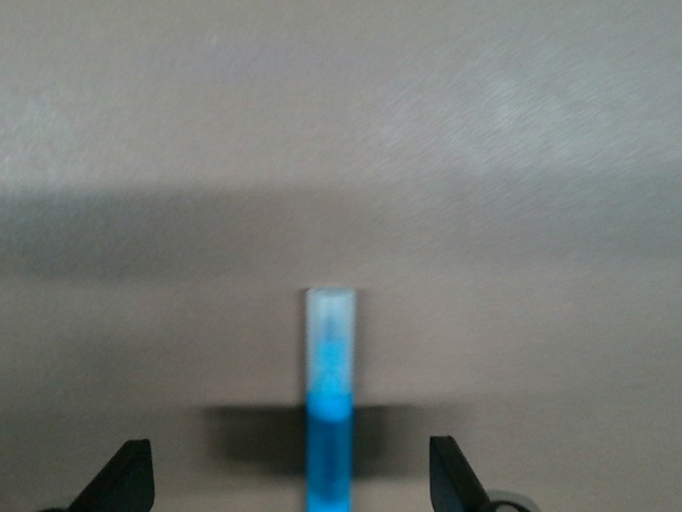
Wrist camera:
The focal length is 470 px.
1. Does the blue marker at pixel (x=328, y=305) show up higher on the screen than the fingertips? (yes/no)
yes
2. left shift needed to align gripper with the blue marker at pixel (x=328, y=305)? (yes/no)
no
